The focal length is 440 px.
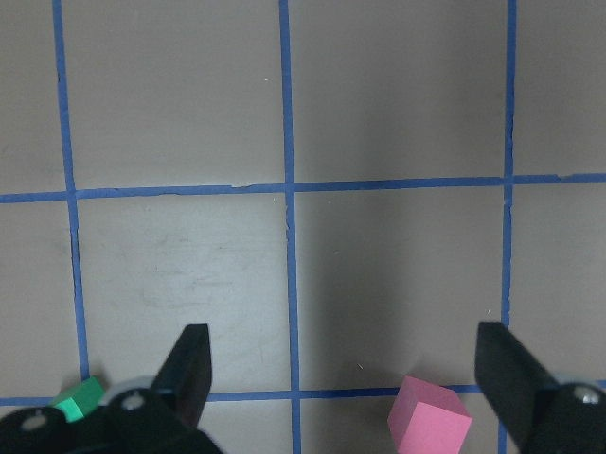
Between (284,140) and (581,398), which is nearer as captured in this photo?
(581,398)

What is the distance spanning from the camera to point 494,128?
47.5 cm

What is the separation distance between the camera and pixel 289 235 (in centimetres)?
48.5

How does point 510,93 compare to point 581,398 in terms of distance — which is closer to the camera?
point 581,398

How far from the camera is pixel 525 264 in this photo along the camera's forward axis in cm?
49.1

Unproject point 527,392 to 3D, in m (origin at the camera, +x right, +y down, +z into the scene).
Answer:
(0.054, 0.041, 0.109)

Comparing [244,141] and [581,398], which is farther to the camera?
[244,141]

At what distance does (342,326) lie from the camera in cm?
49.6

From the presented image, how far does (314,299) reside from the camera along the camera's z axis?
0.492 metres

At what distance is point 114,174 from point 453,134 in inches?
14.44

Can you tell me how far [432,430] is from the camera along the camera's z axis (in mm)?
445

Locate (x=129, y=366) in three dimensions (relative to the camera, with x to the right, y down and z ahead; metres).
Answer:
(-0.204, 0.159, 0.498)

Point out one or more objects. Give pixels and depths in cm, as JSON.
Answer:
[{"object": "green cube", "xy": [79, 406], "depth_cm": 45.2}, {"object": "pink cube", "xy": [429, 426], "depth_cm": 44.4}, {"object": "brown table", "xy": [180, 94], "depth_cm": 46.8}]

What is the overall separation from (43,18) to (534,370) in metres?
0.545

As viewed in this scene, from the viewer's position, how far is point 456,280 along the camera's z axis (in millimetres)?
492

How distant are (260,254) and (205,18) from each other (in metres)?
0.255

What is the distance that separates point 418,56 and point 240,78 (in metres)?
0.189

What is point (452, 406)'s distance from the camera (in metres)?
0.460
